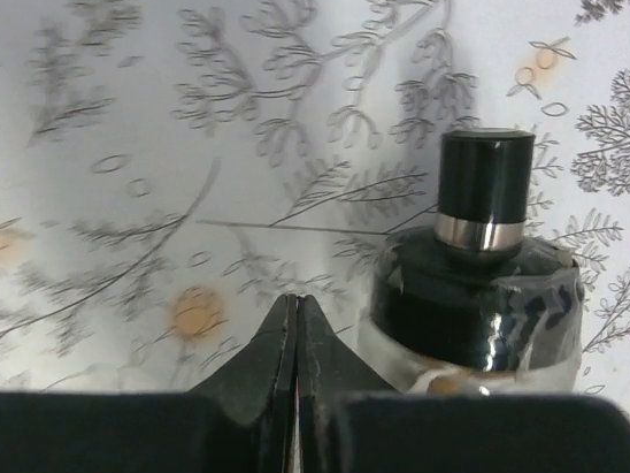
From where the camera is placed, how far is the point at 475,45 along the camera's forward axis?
0.162 m

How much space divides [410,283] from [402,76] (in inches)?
2.69

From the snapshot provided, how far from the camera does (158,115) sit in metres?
0.151

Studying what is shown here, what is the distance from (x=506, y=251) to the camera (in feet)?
0.457

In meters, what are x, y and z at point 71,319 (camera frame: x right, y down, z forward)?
(-0.083, 0.028, 0.166)

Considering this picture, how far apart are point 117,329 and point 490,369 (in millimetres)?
121

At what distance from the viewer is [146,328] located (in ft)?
0.563

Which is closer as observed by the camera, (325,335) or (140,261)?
(325,335)

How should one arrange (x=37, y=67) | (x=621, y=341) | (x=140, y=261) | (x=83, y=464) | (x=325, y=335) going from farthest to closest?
1. (x=621, y=341)
2. (x=140, y=261)
3. (x=37, y=67)
4. (x=325, y=335)
5. (x=83, y=464)

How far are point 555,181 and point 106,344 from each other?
0.171 metres

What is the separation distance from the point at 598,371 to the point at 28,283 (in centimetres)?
22.6

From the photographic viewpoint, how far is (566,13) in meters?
0.164

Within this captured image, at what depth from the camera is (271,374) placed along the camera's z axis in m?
0.083

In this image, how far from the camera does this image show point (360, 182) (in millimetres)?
169

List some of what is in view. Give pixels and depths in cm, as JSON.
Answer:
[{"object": "black-capped bottle", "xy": [481, 290], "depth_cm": 12.9}]

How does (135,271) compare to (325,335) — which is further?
(135,271)

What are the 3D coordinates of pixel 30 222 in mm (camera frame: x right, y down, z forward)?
(-90, -4, 154)

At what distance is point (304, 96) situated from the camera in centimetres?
15.7
